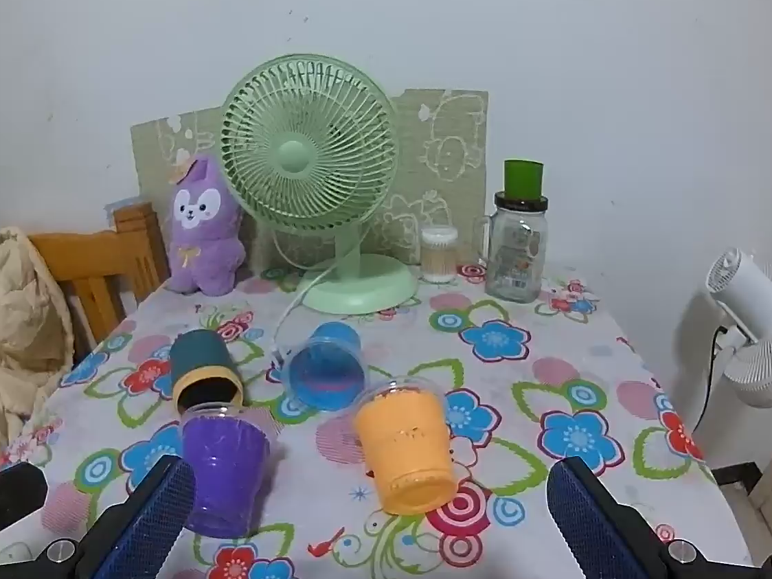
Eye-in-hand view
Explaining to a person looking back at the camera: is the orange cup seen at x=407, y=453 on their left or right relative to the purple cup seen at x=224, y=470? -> left
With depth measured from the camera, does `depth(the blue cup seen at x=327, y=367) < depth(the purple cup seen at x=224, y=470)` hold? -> no
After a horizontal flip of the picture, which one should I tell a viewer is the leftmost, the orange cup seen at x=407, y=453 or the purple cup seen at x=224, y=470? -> the orange cup
